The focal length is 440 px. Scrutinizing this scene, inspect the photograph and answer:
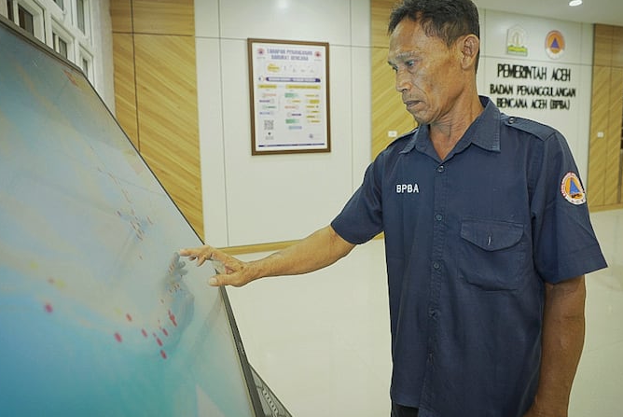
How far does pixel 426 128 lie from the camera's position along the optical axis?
128 centimetres

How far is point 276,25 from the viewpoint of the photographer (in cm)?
548

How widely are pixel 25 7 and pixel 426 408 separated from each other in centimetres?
284

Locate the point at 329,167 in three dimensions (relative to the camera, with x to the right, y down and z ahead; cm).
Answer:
(25, -55, 595)

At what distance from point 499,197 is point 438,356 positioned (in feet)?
1.49

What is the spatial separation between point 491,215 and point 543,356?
1.21ft

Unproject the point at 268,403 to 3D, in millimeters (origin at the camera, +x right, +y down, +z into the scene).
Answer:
(-110, 494, 1111)

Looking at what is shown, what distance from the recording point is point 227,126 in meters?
5.44

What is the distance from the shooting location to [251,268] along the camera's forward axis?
1277 millimetres

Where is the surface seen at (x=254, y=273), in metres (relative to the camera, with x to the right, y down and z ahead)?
(-0.17, 0.19, 1.28)

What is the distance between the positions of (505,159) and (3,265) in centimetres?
105

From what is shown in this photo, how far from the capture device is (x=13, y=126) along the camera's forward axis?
0.59 m

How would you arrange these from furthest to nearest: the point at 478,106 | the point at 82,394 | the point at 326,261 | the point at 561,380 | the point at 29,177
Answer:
1. the point at 326,261
2. the point at 478,106
3. the point at 561,380
4. the point at 29,177
5. the point at 82,394

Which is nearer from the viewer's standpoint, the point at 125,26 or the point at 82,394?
the point at 82,394

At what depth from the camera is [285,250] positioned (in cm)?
143

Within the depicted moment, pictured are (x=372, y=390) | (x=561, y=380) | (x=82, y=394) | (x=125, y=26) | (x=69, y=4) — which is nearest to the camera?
(x=82, y=394)

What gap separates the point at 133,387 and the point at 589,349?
3311mm

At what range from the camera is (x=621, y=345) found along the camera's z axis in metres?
3.01

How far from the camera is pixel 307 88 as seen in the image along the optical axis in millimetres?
5665

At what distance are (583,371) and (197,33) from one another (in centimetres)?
498

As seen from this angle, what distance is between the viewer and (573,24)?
758 centimetres

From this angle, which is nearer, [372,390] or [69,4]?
[372,390]

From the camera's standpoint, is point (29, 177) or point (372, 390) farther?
point (372, 390)
